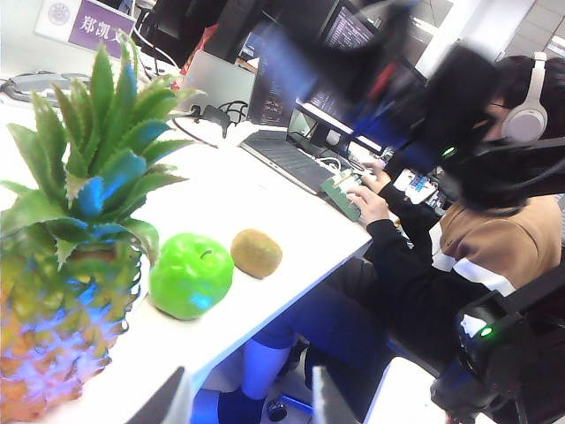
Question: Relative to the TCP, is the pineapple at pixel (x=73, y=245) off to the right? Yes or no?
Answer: No

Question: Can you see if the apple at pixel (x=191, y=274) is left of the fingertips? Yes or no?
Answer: Yes

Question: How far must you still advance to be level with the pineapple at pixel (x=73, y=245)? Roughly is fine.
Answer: 0.10 m

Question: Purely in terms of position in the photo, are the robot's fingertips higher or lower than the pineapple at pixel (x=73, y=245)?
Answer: Lower

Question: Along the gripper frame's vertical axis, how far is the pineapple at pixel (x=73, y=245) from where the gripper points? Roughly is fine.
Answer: Down by 0.03 m

